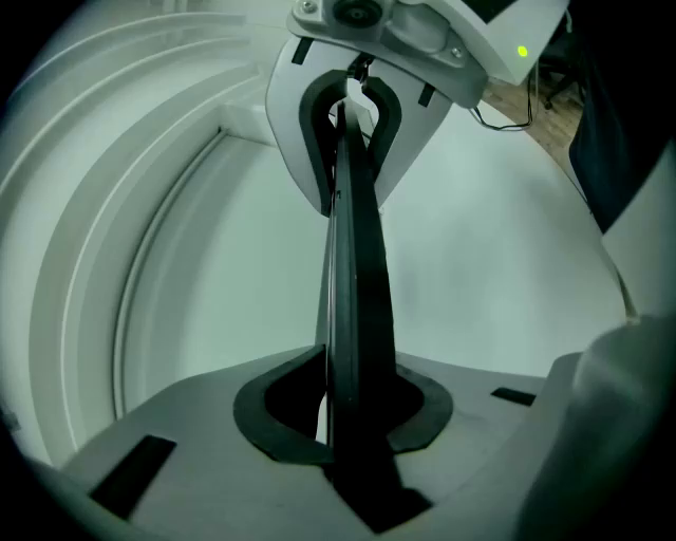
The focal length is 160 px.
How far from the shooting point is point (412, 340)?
388 millimetres

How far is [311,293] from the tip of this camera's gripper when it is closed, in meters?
0.59

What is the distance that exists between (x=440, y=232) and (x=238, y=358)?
0.81 m

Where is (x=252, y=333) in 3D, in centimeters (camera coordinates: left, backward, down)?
(33.3, -56.0, 25.5)

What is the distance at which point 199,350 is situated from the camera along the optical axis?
452 mm

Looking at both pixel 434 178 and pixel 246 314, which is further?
pixel 246 314

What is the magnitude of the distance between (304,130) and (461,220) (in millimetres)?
435

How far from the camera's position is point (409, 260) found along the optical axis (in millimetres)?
473

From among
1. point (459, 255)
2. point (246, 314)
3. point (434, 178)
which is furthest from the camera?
point (246, 314)

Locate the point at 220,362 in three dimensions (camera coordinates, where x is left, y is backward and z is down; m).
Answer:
(0.446, -0.474, 0.359)

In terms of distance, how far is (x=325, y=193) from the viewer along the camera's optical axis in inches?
4.12

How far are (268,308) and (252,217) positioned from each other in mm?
410

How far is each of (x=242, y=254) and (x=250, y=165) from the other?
1.635ft

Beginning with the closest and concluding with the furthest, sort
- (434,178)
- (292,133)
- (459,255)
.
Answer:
(292,133) < (459,255) < (434,178)

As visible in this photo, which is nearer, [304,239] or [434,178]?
[434,178]

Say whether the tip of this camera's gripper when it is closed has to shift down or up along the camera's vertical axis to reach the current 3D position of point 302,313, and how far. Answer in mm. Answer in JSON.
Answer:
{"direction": "down", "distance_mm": 136}

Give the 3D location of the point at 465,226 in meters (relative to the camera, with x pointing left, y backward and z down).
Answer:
(-0.321, -0.332, -0.106)

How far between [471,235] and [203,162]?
117.3 centimetres

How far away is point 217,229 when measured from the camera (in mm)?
585

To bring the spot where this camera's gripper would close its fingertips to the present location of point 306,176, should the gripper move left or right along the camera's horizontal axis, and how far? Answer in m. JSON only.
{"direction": "left", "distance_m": 0.028}

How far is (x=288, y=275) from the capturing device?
66.6 cm

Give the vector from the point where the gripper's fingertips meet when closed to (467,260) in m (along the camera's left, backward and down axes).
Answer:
(-0.296, -0.204, -0.073)

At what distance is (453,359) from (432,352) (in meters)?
0.06

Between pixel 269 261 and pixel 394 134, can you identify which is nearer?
pixel 394 134

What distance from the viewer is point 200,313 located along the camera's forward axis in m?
0.49

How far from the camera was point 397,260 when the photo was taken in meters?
0.52

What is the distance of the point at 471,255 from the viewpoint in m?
0.31
